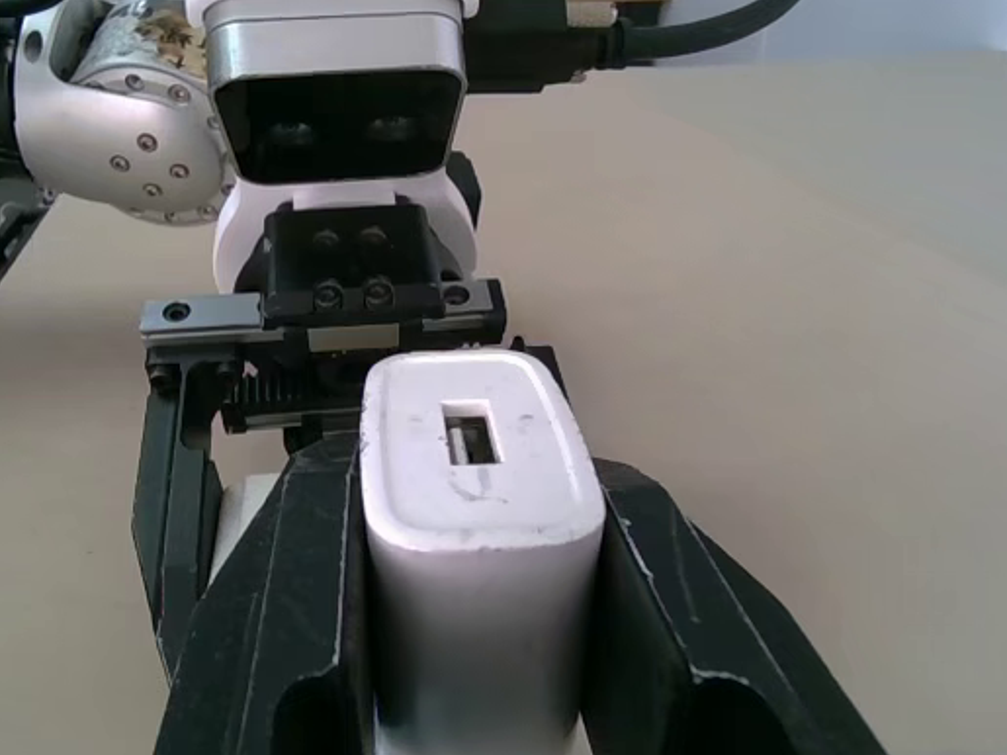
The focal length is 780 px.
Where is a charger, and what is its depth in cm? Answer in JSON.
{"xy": [480, 515], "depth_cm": 7.0}
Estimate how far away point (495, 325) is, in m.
0.157
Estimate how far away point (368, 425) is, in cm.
8.3
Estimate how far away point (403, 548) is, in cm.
6.7
